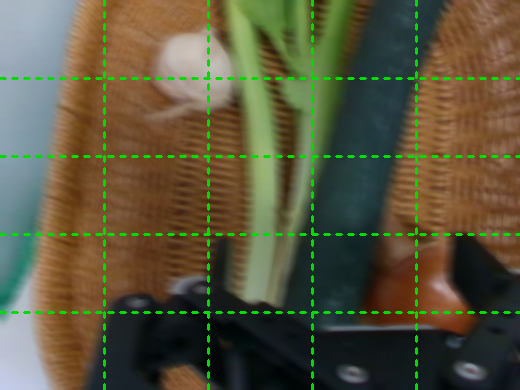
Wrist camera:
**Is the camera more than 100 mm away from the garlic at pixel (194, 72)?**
yes

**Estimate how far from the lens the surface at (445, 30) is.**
~312 mm

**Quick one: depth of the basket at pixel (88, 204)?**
~281 mm

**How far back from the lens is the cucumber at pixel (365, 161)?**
~225 mm

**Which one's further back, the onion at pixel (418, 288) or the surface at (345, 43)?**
the surface at (345, 43)

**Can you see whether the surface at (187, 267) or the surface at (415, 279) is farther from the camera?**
the surface at (187, 267)

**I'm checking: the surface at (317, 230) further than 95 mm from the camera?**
yes

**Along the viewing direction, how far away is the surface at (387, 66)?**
~228 mm

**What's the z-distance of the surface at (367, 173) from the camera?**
~225 mm

